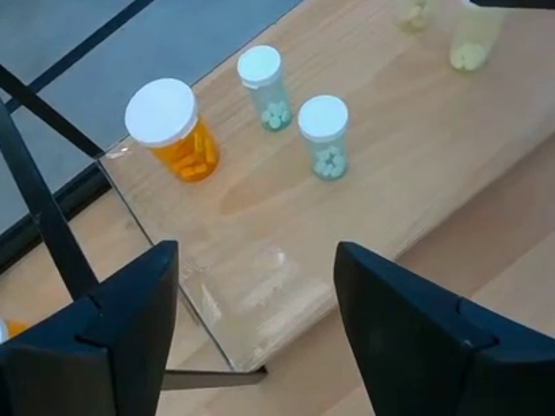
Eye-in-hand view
[request] What's the z-distance of the orange medicine bottle near (166, 127) from the camera? A rough figure will do.
[reply] around 26 centimetres
[request] my fingertips and the yellowish bottle near (480, 22), less than 53 centimetres apart?
[reply] yes
[request] By how much should the gripper move forward to bring its tips level with the white cap near (322, 120)? A rough figure will do.
[reply] around 14 centimetres
[request] The orange medicine bottle near (166, 127), left or right of the fingertips, and how much? A rough figure will do.
[reply] left: 4 centimetres
[request] For the fingers to point straight at the white cap near (322, 120), how much horizontal and vertical travel is needed? A rough figure will do.
[reply] right: 5 centimetres, up: 1 centimetre
